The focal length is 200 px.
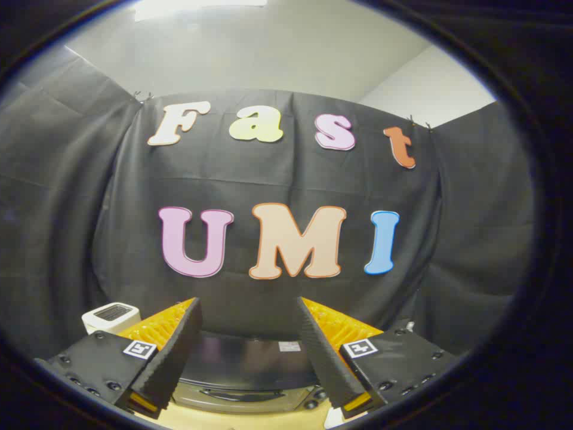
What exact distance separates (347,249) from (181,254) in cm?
61.8

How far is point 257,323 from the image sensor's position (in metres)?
0.630

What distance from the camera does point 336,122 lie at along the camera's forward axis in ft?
2.548

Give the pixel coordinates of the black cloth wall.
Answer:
[46, 239]

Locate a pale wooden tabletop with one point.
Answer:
(237, 421)

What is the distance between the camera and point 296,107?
759 mm

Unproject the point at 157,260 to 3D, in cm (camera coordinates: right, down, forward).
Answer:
(-47.7, 19.5, 60.1)

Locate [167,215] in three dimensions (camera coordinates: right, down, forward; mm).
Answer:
(-436, 0, 626)

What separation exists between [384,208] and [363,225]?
0.444 ft

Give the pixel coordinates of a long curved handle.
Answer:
(240, 396)

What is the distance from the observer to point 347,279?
2.300 ft

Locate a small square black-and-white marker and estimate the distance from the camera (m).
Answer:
[139, 349], 0.045 m

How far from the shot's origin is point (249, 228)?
66.4 centimetres

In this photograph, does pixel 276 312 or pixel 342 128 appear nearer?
pixel 276 312

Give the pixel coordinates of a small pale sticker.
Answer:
(289, 346)

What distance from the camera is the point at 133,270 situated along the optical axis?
0.577 metres

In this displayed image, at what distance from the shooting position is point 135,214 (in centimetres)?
60.6

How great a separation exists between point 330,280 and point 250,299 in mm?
305

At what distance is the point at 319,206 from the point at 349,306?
47.8 centimetres

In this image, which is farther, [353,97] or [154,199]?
[353,97]

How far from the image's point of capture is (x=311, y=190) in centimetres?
71.3
